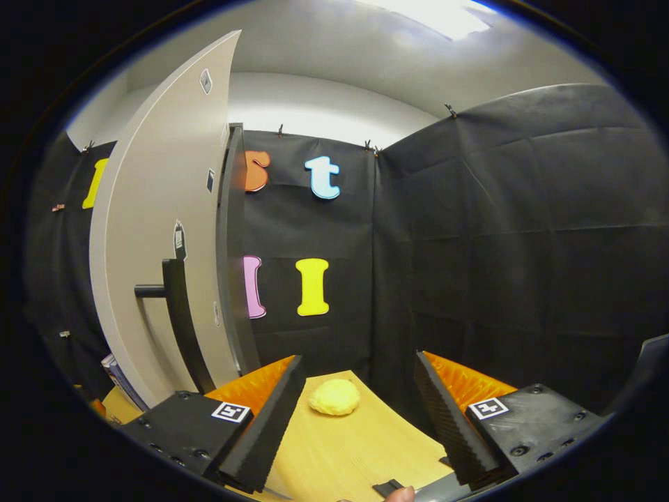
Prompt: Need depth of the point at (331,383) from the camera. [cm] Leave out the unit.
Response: 62.9

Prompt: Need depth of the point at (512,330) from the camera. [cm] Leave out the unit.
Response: 46.3

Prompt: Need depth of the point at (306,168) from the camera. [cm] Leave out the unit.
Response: 104.5

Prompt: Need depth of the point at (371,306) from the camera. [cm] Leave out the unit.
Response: 118.0

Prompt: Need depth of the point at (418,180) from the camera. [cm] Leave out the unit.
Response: 87.2

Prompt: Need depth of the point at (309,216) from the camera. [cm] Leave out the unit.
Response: 105.4

